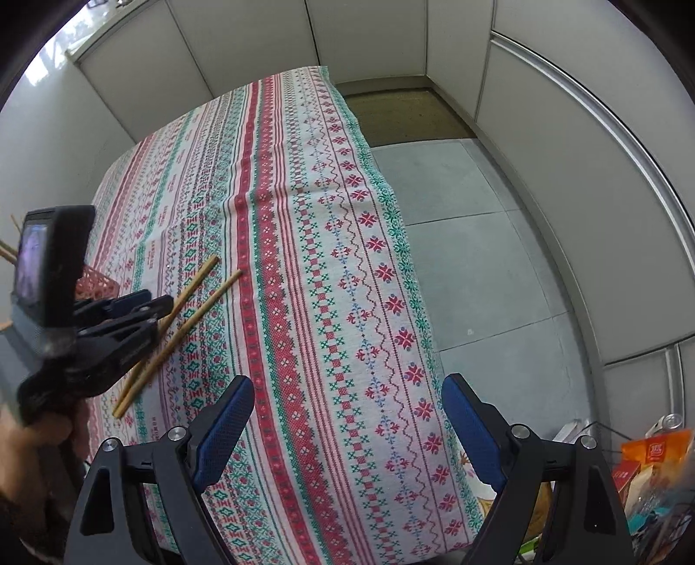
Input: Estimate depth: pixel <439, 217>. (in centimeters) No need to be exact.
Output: 61 cm
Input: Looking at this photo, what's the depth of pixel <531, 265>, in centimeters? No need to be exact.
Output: 54 cm
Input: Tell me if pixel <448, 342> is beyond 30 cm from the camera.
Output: yep
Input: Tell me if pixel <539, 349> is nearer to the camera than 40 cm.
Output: nope
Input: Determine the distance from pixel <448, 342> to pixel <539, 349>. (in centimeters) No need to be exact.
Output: 22 cm
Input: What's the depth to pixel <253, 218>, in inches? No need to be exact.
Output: 10 in
